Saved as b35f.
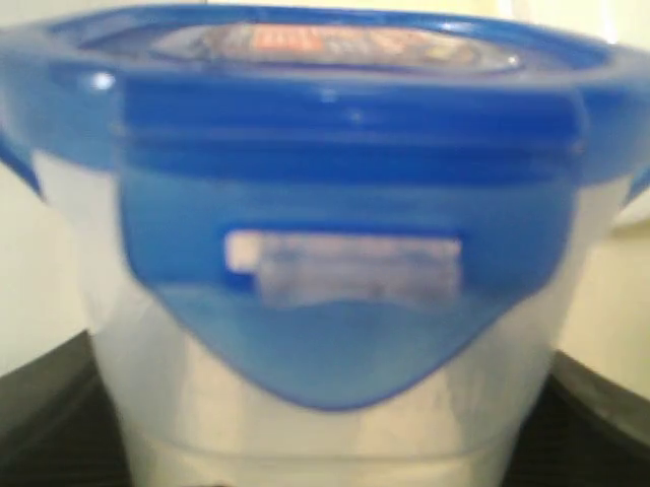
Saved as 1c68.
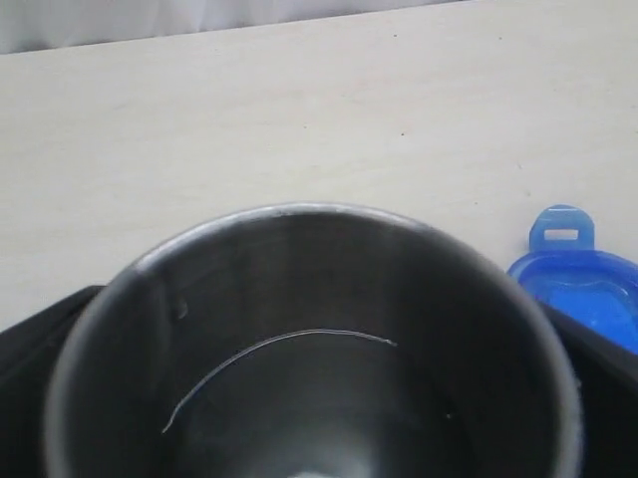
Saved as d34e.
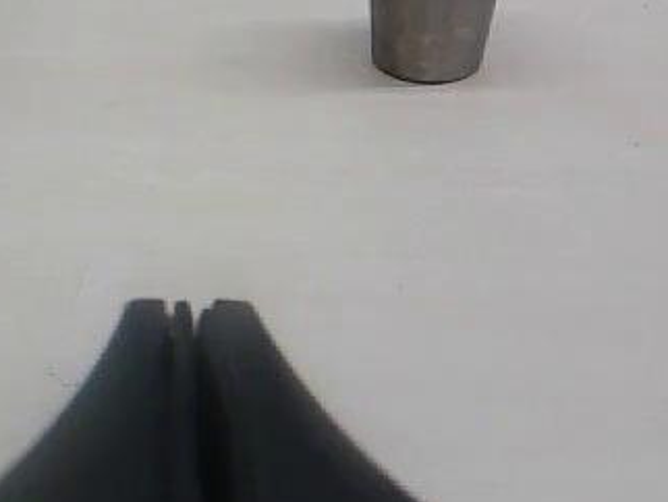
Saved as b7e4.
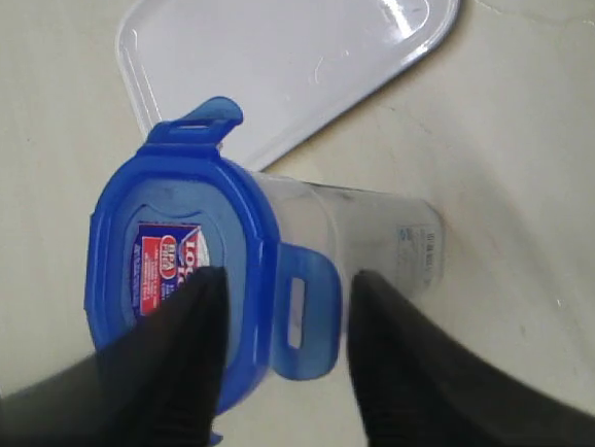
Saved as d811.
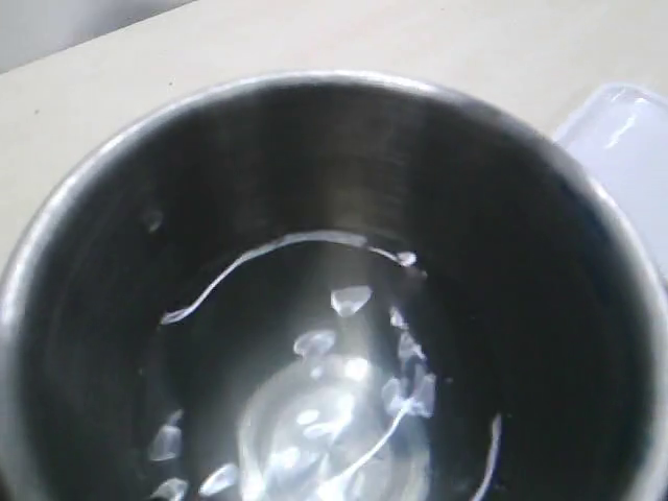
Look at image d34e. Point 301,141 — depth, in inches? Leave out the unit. 20.0
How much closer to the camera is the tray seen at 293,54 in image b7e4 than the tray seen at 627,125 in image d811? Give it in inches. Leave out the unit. 3.3
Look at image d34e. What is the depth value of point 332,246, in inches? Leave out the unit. 17.4
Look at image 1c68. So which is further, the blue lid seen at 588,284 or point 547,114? point 547,114
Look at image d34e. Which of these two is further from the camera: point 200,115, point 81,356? point 200,115
